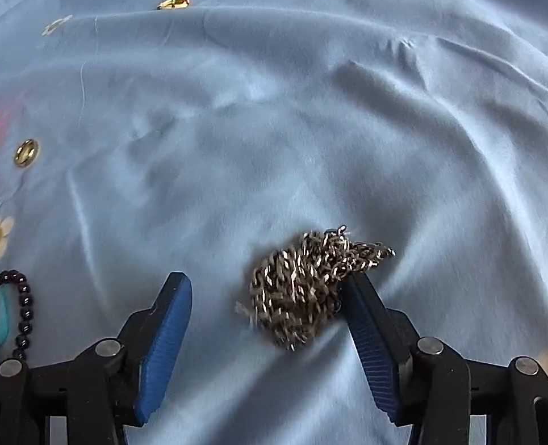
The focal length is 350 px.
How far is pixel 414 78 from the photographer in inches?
6.11

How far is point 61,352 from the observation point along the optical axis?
0.125m

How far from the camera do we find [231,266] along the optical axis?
0.435ft

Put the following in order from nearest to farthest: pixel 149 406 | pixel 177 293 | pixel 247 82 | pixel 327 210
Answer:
pixel 149 406 → pixel 177 293 → pixel 327 210 → pixel 247 82

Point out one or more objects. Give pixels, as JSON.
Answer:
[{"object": "bracelet", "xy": [5, 314]}]

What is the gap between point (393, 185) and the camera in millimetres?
132

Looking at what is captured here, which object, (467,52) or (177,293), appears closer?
(177,293)

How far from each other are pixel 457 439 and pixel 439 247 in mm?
76

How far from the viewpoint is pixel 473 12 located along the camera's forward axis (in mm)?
169

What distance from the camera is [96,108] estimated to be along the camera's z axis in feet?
0.688

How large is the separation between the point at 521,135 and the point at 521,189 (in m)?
0.032

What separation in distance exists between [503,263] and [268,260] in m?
0.087

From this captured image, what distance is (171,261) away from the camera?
0.457 feet

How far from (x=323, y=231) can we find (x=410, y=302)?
42 millimetres

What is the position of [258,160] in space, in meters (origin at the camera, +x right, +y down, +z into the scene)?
(-0.007, -0.028, 0.155)

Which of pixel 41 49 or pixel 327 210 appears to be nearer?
pixel 327 210

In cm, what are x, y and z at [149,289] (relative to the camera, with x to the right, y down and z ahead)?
(-5.1, 2.8, 13.4)

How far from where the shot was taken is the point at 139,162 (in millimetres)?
175
